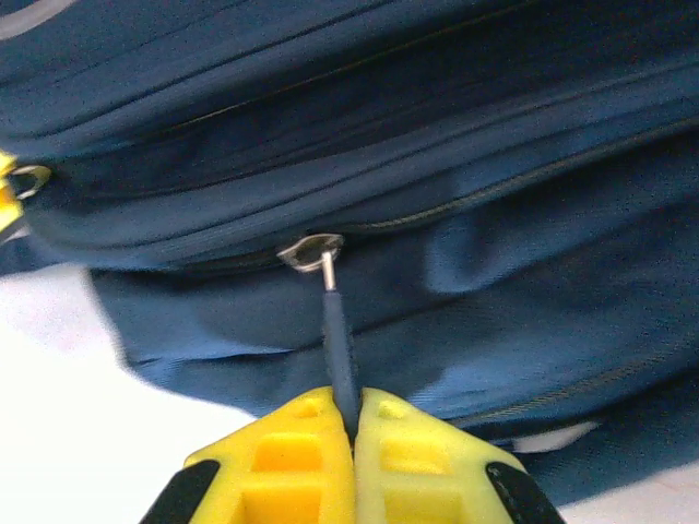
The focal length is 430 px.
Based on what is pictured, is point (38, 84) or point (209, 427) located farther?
point (209, 427)

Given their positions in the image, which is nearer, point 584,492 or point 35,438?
point 584,492

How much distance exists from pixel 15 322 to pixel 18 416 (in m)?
0.058

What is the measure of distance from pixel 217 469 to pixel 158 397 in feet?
0.626

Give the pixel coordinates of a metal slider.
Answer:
(310, 248)

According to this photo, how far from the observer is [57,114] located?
0.110 metres

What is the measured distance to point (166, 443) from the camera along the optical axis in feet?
0.728

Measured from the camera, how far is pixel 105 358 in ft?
0.802

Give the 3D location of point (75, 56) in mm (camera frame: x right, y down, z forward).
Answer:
(-72, -54, 112)

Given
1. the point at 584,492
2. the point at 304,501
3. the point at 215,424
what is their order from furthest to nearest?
the point at 215,424
the point at 584,492
the point at 304,501

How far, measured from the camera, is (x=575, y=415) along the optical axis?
14.2cm

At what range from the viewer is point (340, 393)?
83mm

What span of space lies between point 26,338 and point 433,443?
291 millimetres

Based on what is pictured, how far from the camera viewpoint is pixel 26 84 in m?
0.115

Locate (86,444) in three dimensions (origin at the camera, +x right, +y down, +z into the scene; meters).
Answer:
(-0.145, 0.102, 0.237)

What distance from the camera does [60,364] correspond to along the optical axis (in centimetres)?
25.4

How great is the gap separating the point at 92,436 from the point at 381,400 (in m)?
0.225

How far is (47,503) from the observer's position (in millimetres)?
238
